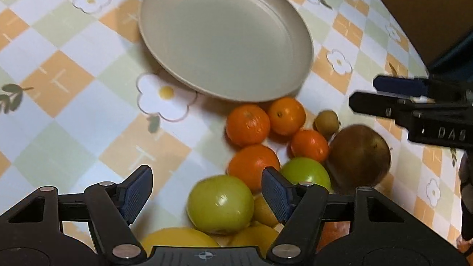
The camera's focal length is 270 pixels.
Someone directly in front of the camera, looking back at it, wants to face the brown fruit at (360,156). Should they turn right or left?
left
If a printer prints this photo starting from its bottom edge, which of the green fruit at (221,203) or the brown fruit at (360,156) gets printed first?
the green fruit
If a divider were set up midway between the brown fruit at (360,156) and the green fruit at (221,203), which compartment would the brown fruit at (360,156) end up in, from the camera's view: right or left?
right
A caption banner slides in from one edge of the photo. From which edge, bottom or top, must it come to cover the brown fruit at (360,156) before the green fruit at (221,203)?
top
